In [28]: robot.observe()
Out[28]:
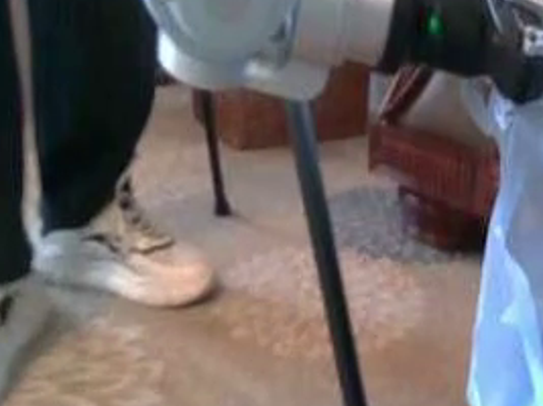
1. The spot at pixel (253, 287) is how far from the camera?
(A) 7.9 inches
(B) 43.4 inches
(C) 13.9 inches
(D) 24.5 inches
B
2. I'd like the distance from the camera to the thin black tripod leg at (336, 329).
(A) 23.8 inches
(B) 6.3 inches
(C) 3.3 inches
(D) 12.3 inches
A
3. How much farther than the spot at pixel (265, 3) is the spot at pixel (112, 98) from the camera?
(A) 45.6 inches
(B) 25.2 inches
B
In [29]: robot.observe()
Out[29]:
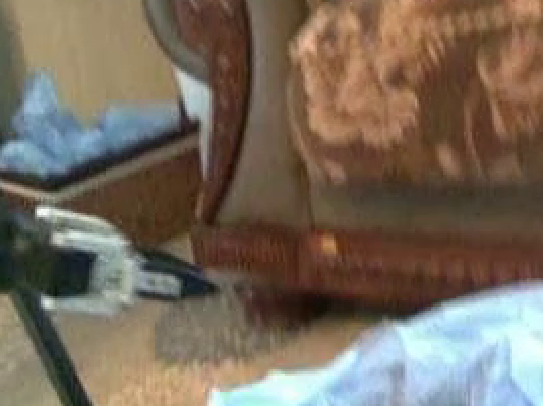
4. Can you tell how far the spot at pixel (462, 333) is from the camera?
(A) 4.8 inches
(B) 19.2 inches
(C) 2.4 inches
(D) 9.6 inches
B
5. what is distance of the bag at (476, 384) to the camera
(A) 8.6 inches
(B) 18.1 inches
B
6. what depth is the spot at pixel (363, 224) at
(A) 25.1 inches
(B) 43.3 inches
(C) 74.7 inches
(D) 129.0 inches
B
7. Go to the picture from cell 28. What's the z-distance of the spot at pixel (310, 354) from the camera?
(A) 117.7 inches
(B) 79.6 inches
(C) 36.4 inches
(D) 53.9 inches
C
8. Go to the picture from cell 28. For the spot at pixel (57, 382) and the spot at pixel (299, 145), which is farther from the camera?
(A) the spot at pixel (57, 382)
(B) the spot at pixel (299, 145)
A
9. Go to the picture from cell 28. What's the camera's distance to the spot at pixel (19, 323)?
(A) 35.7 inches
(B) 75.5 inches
A
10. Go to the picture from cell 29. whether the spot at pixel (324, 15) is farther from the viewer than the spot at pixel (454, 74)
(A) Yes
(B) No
A
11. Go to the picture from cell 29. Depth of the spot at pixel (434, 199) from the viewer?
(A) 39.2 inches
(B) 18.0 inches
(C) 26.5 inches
A
